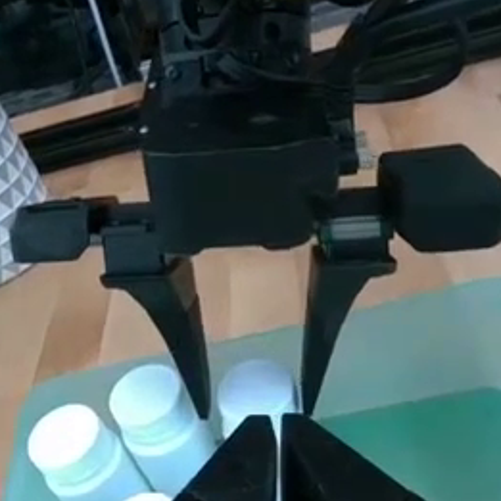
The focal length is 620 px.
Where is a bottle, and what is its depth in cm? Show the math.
Position in the image: (166, 434)
Opposite edges: (127, 447), (193, 409)
Size in the image = √((193 − 127)² + (447 − 409)²) = 76 px
Physical size ≈ 3.6 cm
Depth = focal length × physical size / size in the image = 620 × 3.6 / 76 = 29.4 cm
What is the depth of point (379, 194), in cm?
24.6
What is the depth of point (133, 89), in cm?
76.4
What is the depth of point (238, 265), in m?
0.466
